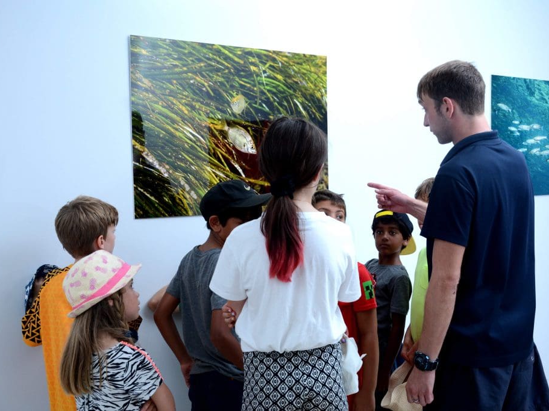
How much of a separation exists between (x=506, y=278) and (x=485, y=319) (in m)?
0.14

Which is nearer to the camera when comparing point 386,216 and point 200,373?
point 200,373

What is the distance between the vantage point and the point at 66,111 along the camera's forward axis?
224 cm

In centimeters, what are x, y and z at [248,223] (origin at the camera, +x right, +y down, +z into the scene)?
(-7, 5, 150)

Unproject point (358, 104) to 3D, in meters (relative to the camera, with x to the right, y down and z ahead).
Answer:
(0.47, -0.57, 3.07)

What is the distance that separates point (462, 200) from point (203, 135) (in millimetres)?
1303

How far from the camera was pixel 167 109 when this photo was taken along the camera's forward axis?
243cm

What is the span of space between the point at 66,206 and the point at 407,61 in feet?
7.16

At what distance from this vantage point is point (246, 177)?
2647 mm

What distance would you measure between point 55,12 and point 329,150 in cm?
147

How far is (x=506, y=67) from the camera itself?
3705mm

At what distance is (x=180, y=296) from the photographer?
7.36 ft

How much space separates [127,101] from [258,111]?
639 millimetres

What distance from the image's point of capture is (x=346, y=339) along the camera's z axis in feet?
5.30

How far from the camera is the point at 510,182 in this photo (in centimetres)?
169

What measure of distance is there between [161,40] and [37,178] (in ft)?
2.61

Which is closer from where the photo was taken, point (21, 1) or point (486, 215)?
point (486, 215)

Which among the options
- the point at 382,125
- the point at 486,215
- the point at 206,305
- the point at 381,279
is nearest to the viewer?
the point at 486,215

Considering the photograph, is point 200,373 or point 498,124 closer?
point 200,373

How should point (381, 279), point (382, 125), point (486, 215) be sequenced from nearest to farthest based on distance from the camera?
1. point (486, 215)
2. point (381, 279)
3. point (382, 125)

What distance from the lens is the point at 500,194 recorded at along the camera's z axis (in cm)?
166

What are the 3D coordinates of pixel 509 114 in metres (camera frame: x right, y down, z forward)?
(1.60, -0.62, 3.71)

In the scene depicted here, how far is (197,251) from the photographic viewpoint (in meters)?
2.20
